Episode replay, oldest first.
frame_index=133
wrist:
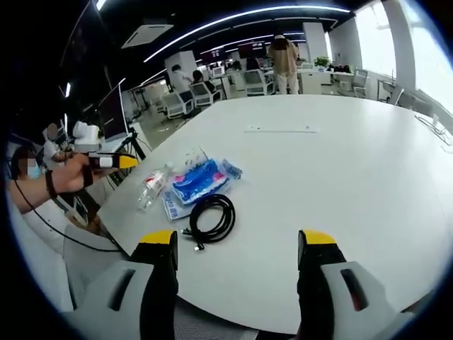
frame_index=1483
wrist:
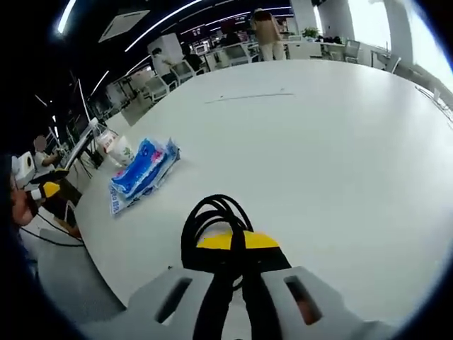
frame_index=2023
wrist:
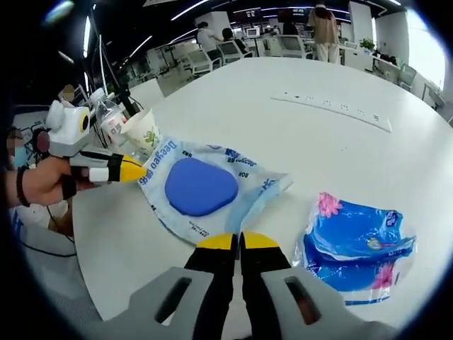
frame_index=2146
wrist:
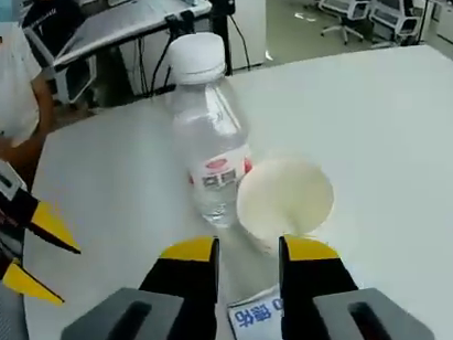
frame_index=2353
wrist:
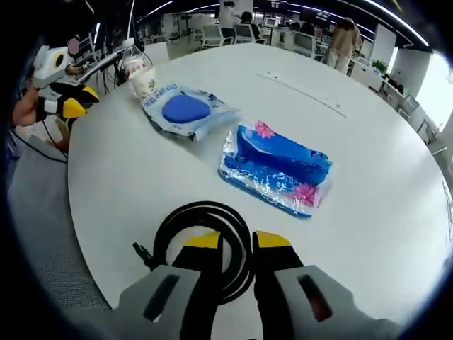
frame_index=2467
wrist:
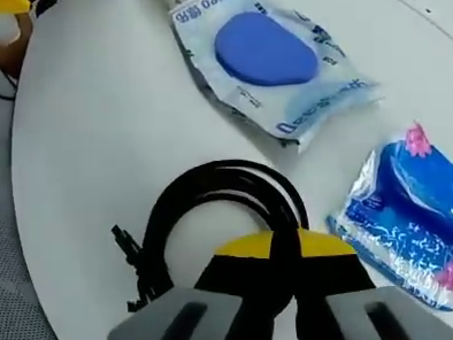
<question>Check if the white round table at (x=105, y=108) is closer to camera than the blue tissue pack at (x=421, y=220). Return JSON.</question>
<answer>{"value": false}</answer>
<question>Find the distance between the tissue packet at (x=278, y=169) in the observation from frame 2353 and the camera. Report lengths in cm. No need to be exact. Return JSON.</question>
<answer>{"value_cm": 18}</answer>
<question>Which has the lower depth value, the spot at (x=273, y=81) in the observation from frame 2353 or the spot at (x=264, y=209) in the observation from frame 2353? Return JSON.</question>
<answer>{"value": "spot at (x=264, y=209) in the observation from frame 2353"}</answer>
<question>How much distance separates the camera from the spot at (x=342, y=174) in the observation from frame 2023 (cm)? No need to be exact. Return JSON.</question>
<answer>{"value_cm": 15}</answer>
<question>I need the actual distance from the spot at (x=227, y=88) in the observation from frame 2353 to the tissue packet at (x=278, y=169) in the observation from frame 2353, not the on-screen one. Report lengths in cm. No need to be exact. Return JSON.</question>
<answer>{"value_cm": 24}</answer>
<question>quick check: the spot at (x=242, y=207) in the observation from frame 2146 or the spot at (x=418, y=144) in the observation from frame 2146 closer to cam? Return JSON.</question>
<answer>{"value": "spot at (x=242, y=207) in the observation from frame 2146"}</answer>
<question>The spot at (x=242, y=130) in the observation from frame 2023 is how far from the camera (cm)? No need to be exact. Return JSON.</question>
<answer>{"value_cm": 25}</answer>
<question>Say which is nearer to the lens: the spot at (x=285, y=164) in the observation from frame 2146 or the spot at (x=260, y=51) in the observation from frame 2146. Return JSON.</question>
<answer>{"value": "spot at (x=285, y=164) in the observation from frame 2146"}</answer>
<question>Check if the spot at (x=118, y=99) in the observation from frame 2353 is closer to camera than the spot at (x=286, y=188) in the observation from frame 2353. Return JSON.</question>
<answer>{"value": false}</answer>
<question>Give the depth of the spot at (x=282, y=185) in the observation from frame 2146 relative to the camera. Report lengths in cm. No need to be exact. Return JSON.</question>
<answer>{"value_cm": 18}</answer>
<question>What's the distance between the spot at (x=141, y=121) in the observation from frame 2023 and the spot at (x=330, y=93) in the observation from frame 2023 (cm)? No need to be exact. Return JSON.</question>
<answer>{"value_cm": 42}</answer>
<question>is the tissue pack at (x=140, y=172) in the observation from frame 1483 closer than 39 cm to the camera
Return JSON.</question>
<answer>{"value": true}</answer>
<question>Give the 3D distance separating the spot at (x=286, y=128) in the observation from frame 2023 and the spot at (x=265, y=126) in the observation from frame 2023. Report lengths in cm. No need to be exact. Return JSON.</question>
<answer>{"value_cm": 4}</answer>
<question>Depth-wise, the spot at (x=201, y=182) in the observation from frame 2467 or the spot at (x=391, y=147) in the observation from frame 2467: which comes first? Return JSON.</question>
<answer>{"value": "spot at (x=391, y=147) in the observation from frame 2467"}</answer>
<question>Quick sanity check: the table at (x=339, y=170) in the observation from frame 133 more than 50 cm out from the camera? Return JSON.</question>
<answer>{"value": false}</answer>
